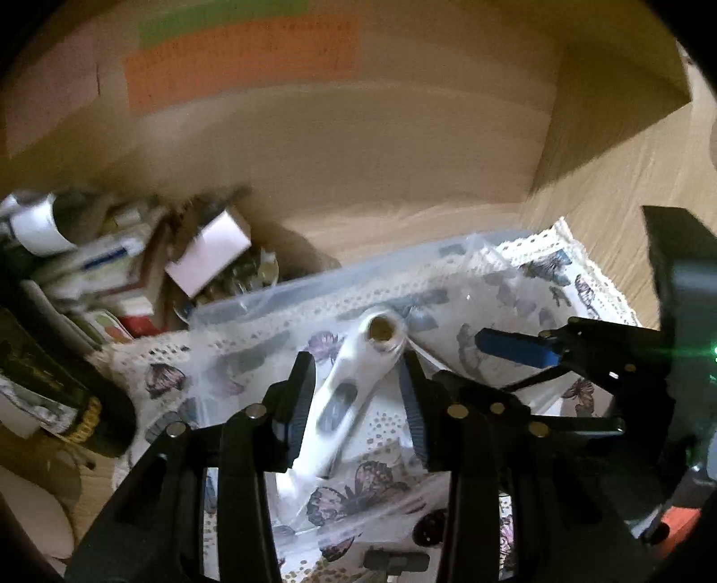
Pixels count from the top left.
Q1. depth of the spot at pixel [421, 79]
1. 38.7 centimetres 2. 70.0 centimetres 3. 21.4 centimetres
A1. 3

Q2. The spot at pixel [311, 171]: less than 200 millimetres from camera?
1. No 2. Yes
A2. 1

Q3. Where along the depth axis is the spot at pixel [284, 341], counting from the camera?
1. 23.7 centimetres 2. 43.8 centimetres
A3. 1

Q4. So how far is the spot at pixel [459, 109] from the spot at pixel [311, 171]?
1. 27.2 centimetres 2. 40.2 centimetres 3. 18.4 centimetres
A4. 3

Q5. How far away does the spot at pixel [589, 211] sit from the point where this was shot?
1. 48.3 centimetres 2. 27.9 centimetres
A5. 2

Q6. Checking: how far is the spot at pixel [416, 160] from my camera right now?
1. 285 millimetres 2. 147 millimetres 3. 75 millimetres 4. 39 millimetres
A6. 1

